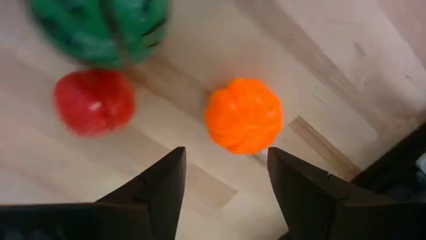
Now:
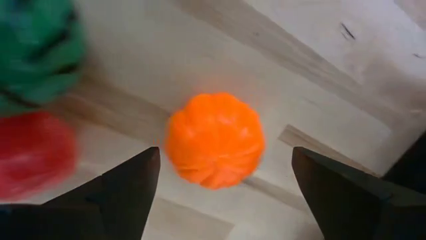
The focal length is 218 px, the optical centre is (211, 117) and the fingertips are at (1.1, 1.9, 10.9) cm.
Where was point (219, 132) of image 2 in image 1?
[253, 109]
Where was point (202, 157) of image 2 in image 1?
[237, 126]
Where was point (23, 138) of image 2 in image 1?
[108, 88]
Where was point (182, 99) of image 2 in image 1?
[221, 81]
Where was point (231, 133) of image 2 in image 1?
[261, 112]
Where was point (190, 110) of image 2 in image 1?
[233, 88]
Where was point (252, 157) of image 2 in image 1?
[271, 134]
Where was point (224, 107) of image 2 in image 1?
[258, 90]
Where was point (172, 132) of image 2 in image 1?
[214, 104]
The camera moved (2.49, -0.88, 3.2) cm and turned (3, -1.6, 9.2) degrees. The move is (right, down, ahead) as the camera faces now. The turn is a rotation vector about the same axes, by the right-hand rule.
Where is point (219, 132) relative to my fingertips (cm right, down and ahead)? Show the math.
In image 1: (253, 109)
Lens distortion: small
Without the rotation = (253, 109) rotated by (-3, 1.6, -9.2) degrees = (258, 113)
Shift in x = 258 - 219 = 39 px
Pixels from centre = 258 - 211 = 47 px
Depth = (focal length * move right - pixels from centre * move ahead) / shift = (218 * 2.49 - 47 * 3.2) / 39 = (542.82 - 150.4) / 39 = 392.42 / 39 = 10.1 cm
Right of the camera = (x - centre x) * depth / focal length = (219 - 211) * 10.1 / 218 = 0.4 cm
Down from the camera = (y - centre y) * depth / focal length = (132 - 117) * 10.1 / 218 = 0.7 cm
Offset = (right, down, depth) - fingertips = (0.4, 0.7, 10.1) - (1.1, 1.9, 10.9) = (-0.7, -1.2, -0.8) cm
Between the fingers? maybe
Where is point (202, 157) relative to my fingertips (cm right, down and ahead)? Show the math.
In image 1: (237, 126)
Lens distortion: small
Without the rotation = (237, 126) rotated by (-3, 1.6, -9.2) degrees = (245, 133)
Shift in x = 245 - 202 = 43 px
Pixels from centre = 245 - 211 = 34 px
Depth = (focal length * move right - pixels from centre * move ahead) / shift = (218 * 2.49 - 34 * 3.2) / 43 = (542.82 - 108.8) / 43 = 434.02 / 43 = 10.1 cm
Right of the camera = (x - centre x) * depth / focal length = (202 - 211) * 10.1 / 218 = -0.4 cm
Down from the camera = (y - centre y) * depth / focal length = (157 - 117) * 10.1 / 218 = 1.9 cm
Offset = (right, down, depth) - fingertips = (-0.4, 1.9, 10.1) - (1.1, 1.9, 10.9) = (-1.5, 0.0, -0.8) cm
Between the fingers? yes
